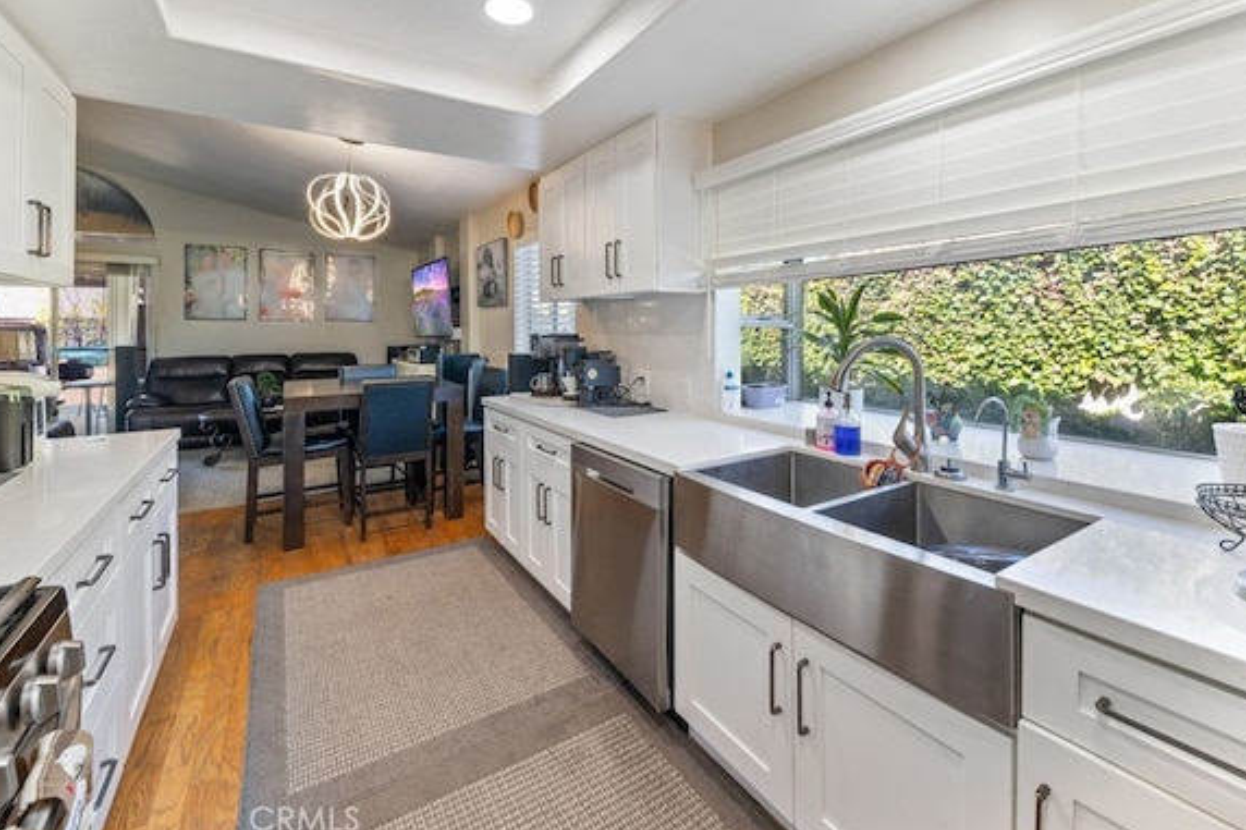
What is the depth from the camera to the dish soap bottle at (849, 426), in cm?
192.2
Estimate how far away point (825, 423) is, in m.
1.979
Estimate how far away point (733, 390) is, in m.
2.670
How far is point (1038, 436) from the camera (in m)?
1.614
